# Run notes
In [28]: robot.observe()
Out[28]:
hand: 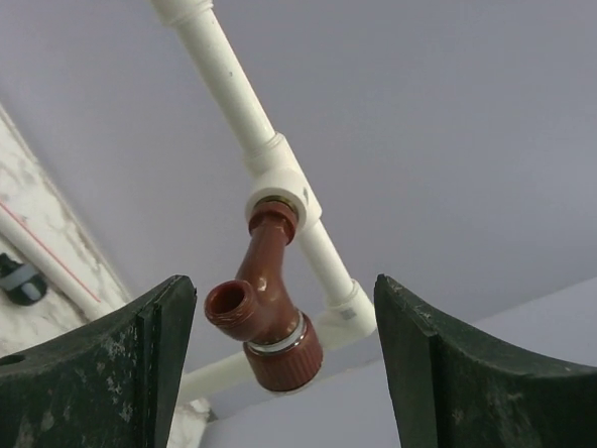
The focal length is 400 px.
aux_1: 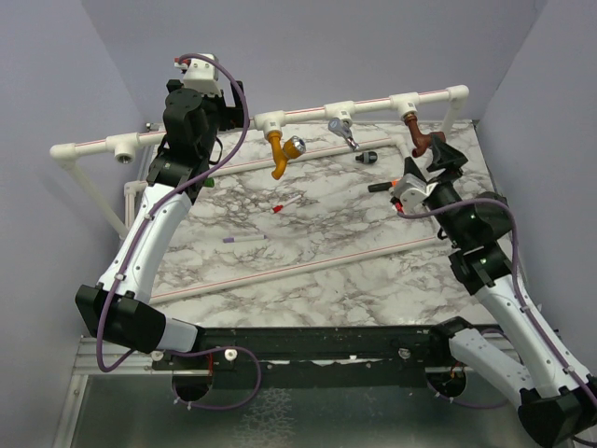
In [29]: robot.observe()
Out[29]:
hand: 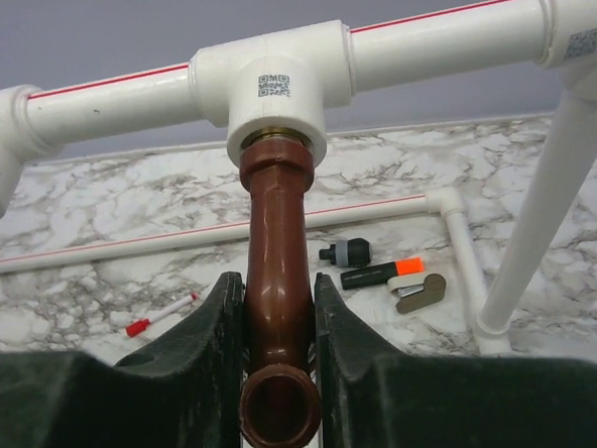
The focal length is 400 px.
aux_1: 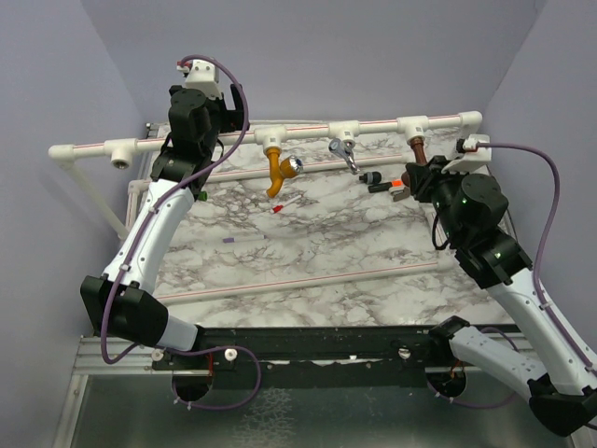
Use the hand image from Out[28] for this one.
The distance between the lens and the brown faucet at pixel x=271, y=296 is 16.9 centimetres.
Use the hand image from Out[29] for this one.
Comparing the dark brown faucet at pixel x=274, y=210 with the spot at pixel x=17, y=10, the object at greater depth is the spot at pixel x=17, y=10.
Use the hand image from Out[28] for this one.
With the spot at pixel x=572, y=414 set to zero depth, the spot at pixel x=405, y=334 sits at 5.7 centimetres.
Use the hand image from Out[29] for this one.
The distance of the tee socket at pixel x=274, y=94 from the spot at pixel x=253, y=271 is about 6.1 centimetres.
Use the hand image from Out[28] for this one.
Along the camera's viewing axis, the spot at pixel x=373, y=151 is 58.7 centimetres out.
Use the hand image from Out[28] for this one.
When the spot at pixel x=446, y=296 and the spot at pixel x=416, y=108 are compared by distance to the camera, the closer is the spot at pixel x=416, y=108.
